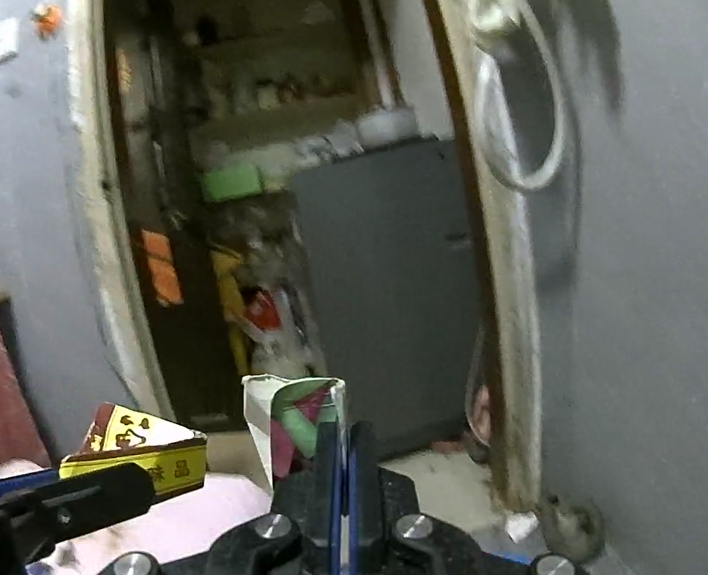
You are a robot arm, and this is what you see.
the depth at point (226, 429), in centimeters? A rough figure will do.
approx. 161 cm
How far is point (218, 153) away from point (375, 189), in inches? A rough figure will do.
approx. 45 in
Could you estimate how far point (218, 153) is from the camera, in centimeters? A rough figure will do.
approx. 195 cm
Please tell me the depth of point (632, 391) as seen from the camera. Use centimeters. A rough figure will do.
approx. 65 cm
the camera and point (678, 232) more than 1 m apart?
no
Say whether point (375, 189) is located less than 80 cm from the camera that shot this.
no
